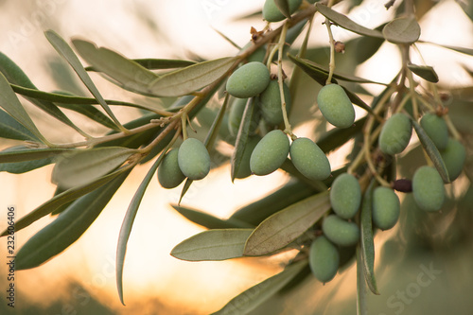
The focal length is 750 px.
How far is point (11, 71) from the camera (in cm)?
32.9
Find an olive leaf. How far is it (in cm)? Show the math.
Position in the image: (131, 220)
Edges: (121, 302), (163, 152)
Size in pixels = sqrt((163 - 121)^2 + (302 - 152)^2) = 156 px
True size ≈ 6.6 cm
Distance from the camera = focal length * true size / size in pixels = 750 * 6.6 / 156 = 31.7 cm
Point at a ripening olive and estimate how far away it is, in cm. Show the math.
Position in the image: (270, 152)
Edges: (254, 173), (284, 133)
Size in pixels = sqrt((284 - 254)^2 + (173 - 133)^2) = 50 px
True size ≈ 2.0 cm
Distance from the camera = focal length * true size / size in pixels = 750 * 2.0 / 50 = 30.0 cm
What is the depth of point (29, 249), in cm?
33.4
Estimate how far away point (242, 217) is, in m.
0.393
